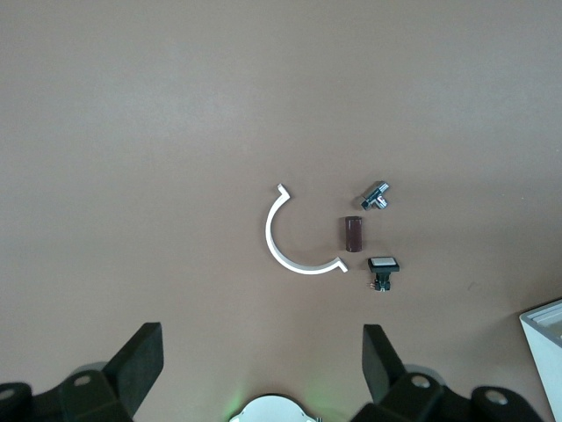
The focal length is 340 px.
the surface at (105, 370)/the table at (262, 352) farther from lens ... the table at (262, 352)
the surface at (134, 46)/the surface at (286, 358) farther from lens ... the surface at (286, 358)
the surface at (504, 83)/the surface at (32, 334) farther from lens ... the surface at (32, 334)
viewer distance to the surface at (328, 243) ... 63.6 cm
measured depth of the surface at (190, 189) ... 62.3 cm
